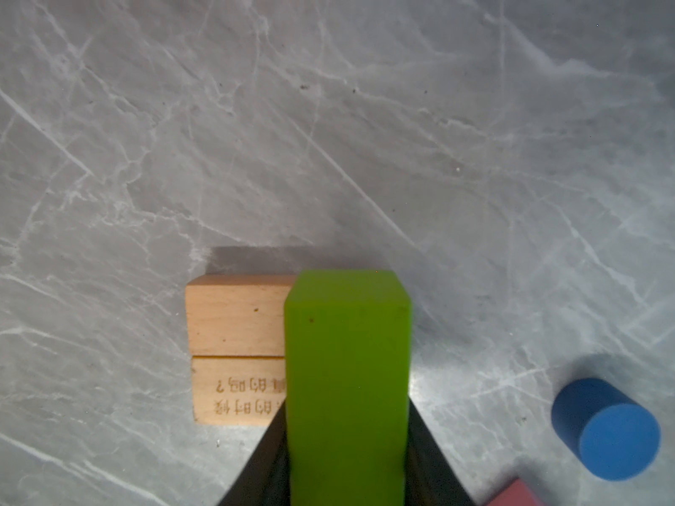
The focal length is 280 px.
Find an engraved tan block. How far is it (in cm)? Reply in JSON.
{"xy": [238, 385], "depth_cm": 10.2}
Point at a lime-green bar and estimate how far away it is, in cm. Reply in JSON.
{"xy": [348, 310], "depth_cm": 6.5}
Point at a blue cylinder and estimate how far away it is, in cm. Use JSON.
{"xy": [604, 426], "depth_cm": 10.3}
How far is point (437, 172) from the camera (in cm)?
10.7
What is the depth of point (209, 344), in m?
0.100
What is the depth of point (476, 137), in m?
0.106
